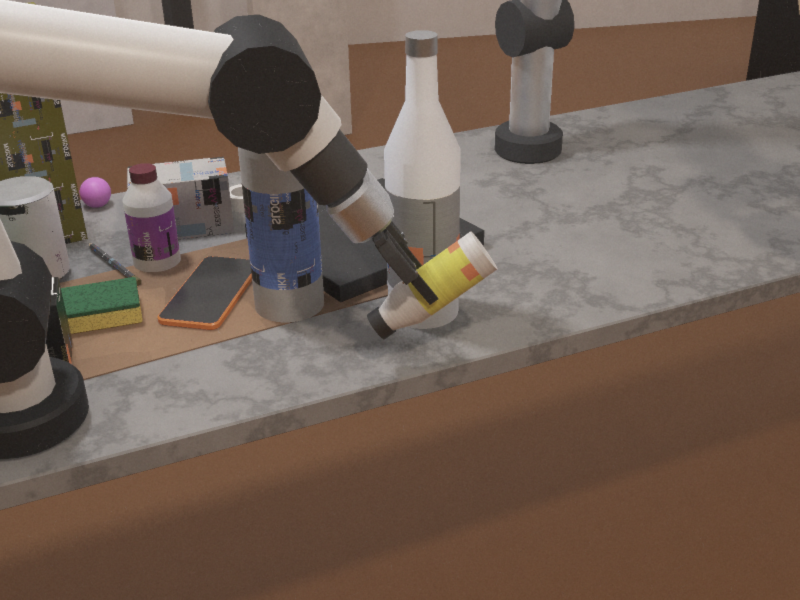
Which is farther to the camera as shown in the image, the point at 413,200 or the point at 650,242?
the point at 650,242

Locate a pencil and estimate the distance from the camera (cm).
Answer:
(114,263), 117.1 cm

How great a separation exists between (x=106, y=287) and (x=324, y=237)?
0.848 ft

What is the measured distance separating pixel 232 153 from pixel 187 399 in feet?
7.364

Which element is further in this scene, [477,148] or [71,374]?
[477,148]

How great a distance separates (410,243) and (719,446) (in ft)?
3.514

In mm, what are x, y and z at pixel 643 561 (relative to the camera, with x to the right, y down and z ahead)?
(390, 419, 1599)

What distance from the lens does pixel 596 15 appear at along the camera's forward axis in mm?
4217

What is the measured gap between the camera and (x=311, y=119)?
0.820 meters

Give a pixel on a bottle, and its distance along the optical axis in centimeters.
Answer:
[150,221], 113.4 centimeters

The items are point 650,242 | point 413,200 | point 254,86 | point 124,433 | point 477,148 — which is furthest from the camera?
point 477,148

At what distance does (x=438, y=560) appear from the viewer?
160.9cm

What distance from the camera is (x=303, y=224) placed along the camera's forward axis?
3.335 feet

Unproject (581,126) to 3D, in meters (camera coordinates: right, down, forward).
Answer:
(0.282, -0.269, 1.549)

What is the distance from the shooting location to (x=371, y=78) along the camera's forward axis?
3.709m

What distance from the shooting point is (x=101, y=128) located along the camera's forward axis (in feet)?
10.819

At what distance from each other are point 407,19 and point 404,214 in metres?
3.267

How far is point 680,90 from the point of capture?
353.3 cm

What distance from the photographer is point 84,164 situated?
3050 mm
